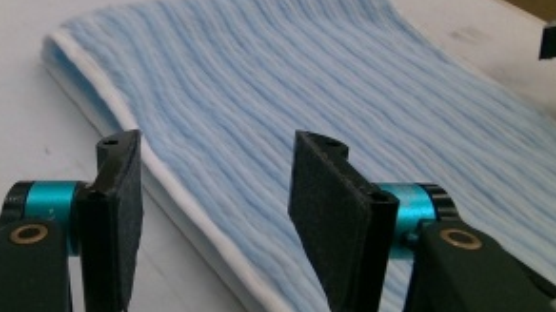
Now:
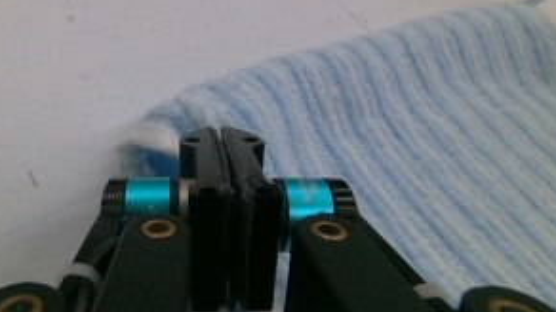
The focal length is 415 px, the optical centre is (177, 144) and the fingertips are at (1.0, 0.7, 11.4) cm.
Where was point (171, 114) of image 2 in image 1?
[75, 28]
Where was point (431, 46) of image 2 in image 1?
out of view
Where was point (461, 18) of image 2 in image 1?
out of view
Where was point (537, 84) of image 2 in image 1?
[364, 21]
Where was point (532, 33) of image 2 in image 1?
out of view
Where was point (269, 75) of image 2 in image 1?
[145, 8]
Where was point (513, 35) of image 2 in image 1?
out of view
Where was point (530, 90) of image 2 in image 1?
[357, 25]
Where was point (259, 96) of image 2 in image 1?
[136, 20]
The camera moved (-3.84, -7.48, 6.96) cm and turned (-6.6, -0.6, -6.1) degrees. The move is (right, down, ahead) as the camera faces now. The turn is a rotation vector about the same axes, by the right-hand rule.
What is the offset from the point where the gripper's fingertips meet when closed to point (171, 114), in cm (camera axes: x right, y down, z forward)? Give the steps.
Same point in image 1: (75, 28)
Lens distortion: small
With the camera's turn undone = (75, 28) rotated by (6.6, 0.6, 6.1) degrees = (91, -36)
Parallax in y = -36 - 114 = -150 px
Pixels from centre = -36 - 144 = -180 px
Depth = (focal length * move down - pixels from centre * move ahead) / parallax = (415 * (-7.48) - (-180) * 6.96) / (-150) = (-3104.2 - (-1252.8)) / (-150) = -1851.4 / (-150) = 12.3 cm
Right of the camera = (x - centre x) * depth / focal length = (171 - 177) * 12.3 / 415 = -0.2 cm
Down from the camera = (y - centre y) * depth / focal length = (114 - 144) * 12.3 / 415 = -0.9 cm
Offset = (right, down, depth) - fingertips = (-0.2, -0.9, 12.3) - (1.0, 0.7, 11.4) = (-1.2, -1.6, 0.9) cm
Between the fingers? maybe
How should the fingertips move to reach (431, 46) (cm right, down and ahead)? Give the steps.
Same point in image 1: out of view, so can't triangulate
Depth ~ 19.5 cm
Right of the camera = (x - centre x) * depth / focal length = (431 - 177) * 19.5 / 415 = 11.9 cm
Down from the camera = (y - centre y) * depth / focal length = (46 - 144) * 19.5 / 415 = -4.6 cm
Offset = (right, down, depth) - fingertips = (11.9, -4.6, 19.5) - (1.0, 0.7, 11.4) = (10.9, -5.3, 8.1) cm
Between the fingers? no
